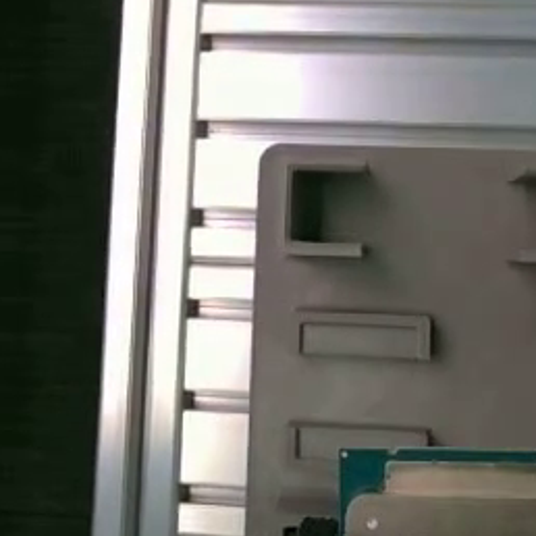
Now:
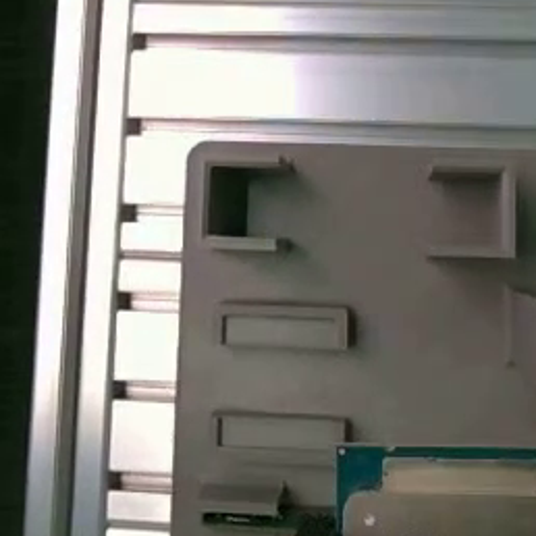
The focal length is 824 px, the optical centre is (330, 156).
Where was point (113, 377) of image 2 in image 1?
[183, 386]
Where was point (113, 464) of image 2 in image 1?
[183, 476]
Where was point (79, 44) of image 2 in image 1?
[146, 45]
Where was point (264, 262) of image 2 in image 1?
[340, 269]
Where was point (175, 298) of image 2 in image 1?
[247, 305]
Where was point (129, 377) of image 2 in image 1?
[198, 386]
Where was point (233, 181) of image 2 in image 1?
[308, 185]
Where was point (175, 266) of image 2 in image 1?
[246, 273]
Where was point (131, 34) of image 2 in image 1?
[199, 34]
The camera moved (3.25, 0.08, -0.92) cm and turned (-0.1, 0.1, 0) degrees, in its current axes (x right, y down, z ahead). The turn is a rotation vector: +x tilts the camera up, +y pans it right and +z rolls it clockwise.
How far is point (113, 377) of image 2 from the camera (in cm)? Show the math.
Same point in image 1: (183, 386)
Lens distortion: small
Corrected for the turn = (183, 386) rotated by (0.1, -0.1, 0) degrees = (182, 385)
Disparity in x = 182 − 113 = 69 px
Pixels from centre = 182 − 330 = -148 px
Depth = (focal length × move right − pixels from centre × move ahead) ÷ disparity = (824 × 3.25 − (-148) × (-0.92)) ÷ 69 = (2678 − 136.16) ÷ 69 = 2541.84 ÷ 69 = 36.8 cm
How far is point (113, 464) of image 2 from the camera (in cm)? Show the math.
Same point in image 1: (183, 476)
Lens distortion: small
Corrected for the turn = (183, 476) rotated by (0.1, -0.1, 0) degrees = (182, 474)
Disparity in x = 182 − 113 = 69 px
Pixels from centre = 182 − 330 = -148 px
Depth = (focal length × move right − pixels from centre × move ahead) ÷ disparity = (824 × 3.25 − (-148) × (-0.92)) ÷ 69 = (2678 − 136.16) ÷ 69 = 2541.84 ÷ 69 = 36.8 cm
